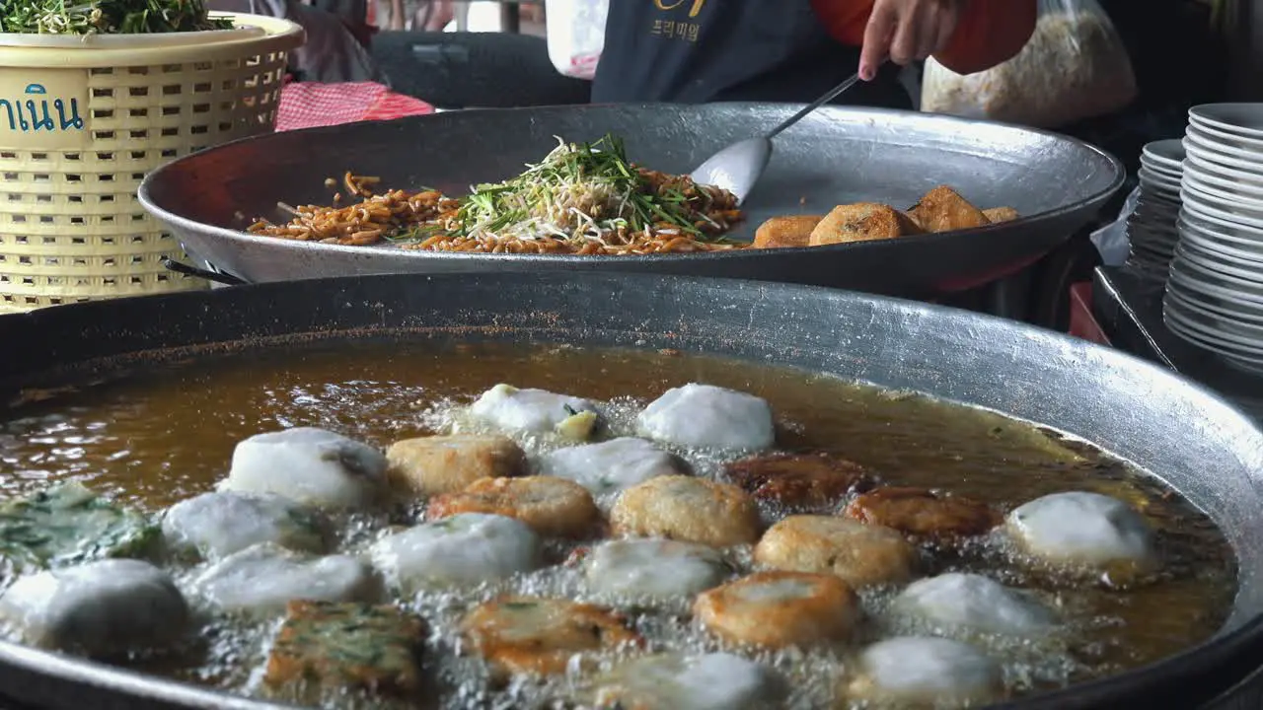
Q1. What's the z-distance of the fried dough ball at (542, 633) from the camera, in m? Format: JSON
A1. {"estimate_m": 0.9}

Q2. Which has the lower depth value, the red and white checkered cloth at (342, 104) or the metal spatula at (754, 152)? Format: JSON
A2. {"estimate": "metal spatula"}

